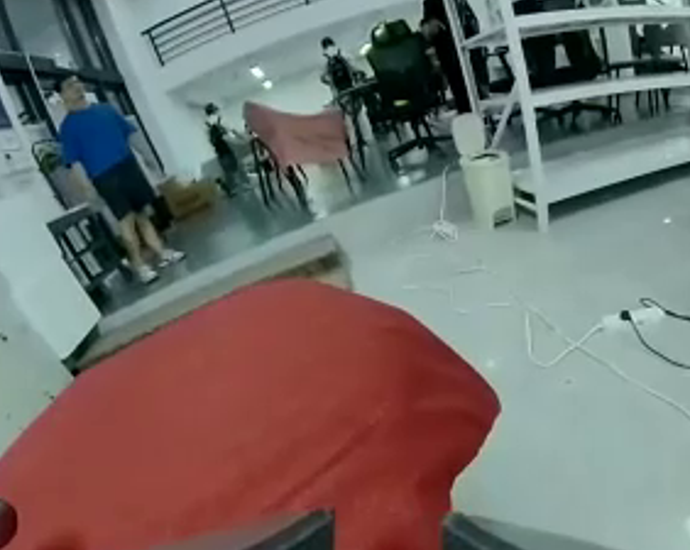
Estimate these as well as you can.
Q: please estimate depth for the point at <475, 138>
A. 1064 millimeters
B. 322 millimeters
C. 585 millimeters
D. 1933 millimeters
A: D. 1933 millimeters
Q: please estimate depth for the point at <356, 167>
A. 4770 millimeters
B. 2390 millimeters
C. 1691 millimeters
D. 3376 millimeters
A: D. 3376 millimeters
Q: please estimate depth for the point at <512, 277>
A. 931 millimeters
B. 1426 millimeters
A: B. 1426 millimeters
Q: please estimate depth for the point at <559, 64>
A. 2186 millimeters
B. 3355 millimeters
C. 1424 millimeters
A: A. 2186 millimeters
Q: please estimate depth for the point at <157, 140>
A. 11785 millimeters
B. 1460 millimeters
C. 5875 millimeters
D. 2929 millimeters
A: C. 5875 millimeters
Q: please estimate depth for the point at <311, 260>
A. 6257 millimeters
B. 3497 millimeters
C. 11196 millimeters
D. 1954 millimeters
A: D. 1954 millimeters
